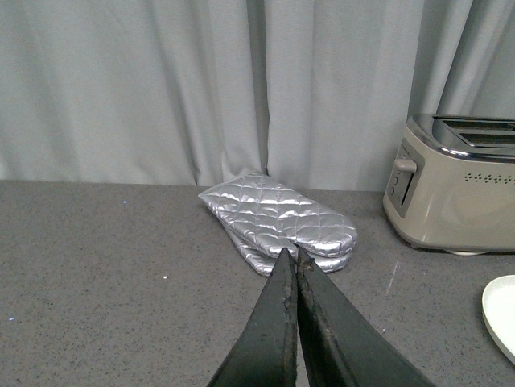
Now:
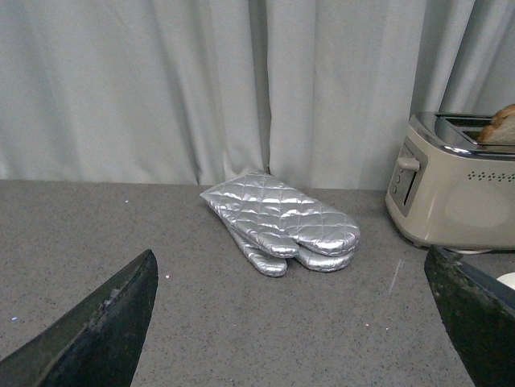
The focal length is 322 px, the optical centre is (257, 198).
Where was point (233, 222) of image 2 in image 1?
[231, 223]
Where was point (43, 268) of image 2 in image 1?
[40, 269]
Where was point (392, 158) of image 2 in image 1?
[390, 159]
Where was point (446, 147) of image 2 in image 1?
[443, 149]
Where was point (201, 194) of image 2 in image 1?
[199, 195]
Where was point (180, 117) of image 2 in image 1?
[179, 118]
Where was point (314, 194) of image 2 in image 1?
[312, 195]
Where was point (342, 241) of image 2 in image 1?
[339, 242]
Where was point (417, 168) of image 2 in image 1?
[414, 170]
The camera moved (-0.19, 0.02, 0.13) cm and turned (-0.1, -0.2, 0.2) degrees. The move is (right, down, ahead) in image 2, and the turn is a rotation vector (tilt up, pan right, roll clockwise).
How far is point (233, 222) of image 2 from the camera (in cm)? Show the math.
Match in image 1: (231, 223)
Lens distortion: small
Without the rotation = (231, 223) rotated by (0.1, 0.2, -0.2) degrees = (232, 223)
Parallax in x = 232 - 233 = -1 px, too small to triangulate
Depth by eye ≈ 52.4 cm
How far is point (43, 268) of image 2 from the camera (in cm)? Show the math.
Match in image 1: (40, 269)
Lens distortion: small
Without the rotation = (40, 269) rotated by (0.1, 0.2, -0.2) degrees = (42, 269)
Parallax in x = 42 - 43 = -1 px, too small to triangulate
Depth by eye ≈ 46.9 cm
